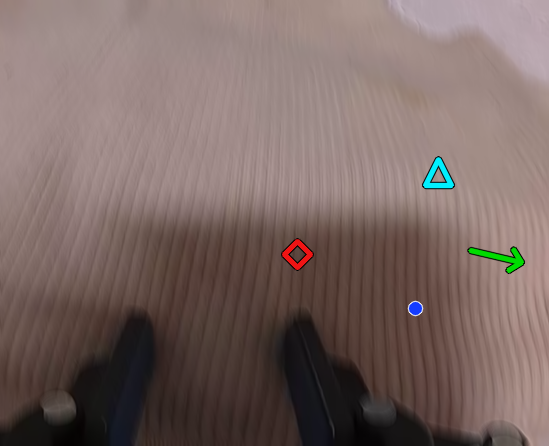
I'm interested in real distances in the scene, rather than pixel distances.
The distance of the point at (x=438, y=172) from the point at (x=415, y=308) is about 5.7 cm.
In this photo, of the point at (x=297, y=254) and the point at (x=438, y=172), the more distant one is the point at (x=438, y=172).
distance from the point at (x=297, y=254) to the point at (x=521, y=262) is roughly 8.2 cm
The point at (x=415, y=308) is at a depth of 12.8 cm.
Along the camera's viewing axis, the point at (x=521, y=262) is 13.9 cm out.
